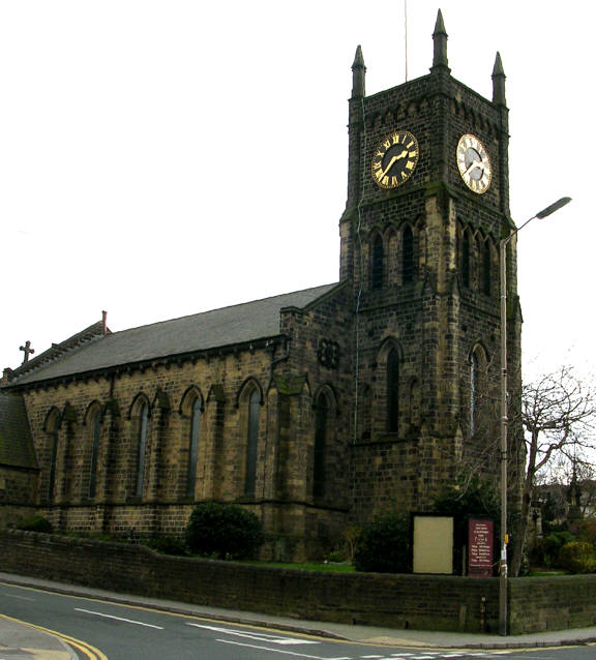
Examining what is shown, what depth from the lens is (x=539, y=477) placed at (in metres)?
32.3

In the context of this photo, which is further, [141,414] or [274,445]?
[141,414]

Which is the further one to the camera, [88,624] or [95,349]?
[95,349]

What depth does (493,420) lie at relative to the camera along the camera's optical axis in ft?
97.3

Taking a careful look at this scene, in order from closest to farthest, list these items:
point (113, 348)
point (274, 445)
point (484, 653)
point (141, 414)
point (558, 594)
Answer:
point (484, 653) → point (558, 594) → point (274, 445) → point (141, 414) → point (113, 348)

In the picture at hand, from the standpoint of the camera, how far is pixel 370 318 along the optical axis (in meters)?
40.8

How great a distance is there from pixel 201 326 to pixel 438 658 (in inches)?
1255

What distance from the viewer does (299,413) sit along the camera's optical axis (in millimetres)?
36875

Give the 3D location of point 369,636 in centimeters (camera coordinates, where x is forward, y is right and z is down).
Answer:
(2225, 177, 755)

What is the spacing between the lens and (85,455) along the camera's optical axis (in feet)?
156

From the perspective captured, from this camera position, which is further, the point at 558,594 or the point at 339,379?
the point at 339,379

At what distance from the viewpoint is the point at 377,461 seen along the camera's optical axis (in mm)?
38406

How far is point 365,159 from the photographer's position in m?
43.4

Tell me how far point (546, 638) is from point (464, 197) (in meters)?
22.8

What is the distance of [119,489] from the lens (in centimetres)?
4441

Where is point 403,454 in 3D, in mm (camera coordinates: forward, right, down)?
(37500, 4358, 5173)

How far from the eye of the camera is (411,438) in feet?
123

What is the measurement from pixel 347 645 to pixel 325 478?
18.0 m

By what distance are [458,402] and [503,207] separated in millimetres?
11025

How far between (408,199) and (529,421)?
15.6 meters

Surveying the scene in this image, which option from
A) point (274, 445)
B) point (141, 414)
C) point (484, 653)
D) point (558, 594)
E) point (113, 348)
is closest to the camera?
point (484, 653)

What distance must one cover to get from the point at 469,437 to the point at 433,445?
7.14 ft

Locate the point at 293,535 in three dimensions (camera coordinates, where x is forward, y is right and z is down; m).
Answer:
(35.84, -0.18, 8.15)
